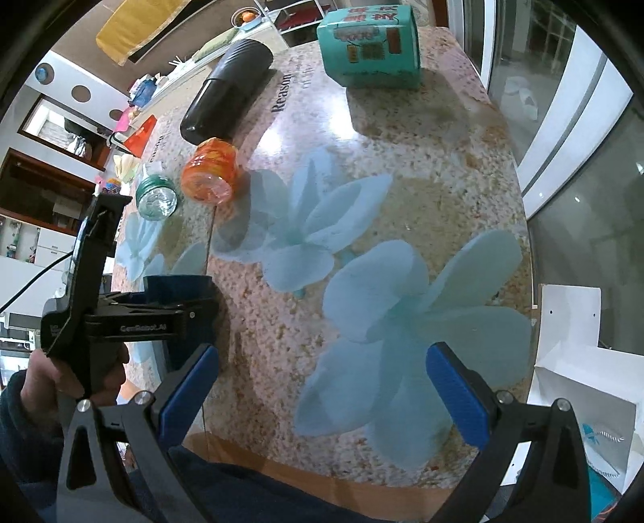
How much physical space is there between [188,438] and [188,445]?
0.014 m

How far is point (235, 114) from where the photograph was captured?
0.269 metres

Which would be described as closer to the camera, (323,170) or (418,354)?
(418,354)

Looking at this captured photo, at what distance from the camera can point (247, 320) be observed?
0.232 metres

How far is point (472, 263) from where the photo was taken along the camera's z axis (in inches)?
6.68

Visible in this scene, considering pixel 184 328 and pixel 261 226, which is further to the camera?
pixel 261 226

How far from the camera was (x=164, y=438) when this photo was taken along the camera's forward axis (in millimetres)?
54

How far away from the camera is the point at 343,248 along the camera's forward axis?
0.685 ft

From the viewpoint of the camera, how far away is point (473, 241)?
0.171 meters

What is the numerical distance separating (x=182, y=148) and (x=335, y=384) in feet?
1.383

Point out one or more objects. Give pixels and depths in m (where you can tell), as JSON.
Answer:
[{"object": "black cylinder", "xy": [228, 101], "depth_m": 0.247}, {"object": "teal box", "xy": [370, 44]}]

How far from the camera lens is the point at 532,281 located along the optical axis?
0.488 feet

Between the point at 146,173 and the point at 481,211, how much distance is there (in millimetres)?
403

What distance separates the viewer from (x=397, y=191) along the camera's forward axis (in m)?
0.199

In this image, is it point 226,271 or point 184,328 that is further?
point 226,271

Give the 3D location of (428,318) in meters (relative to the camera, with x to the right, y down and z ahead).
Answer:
(0.080, 0.035, 0.177)

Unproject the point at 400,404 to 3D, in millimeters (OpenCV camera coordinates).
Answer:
(62, 106, 173)

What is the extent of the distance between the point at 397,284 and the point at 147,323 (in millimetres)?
190
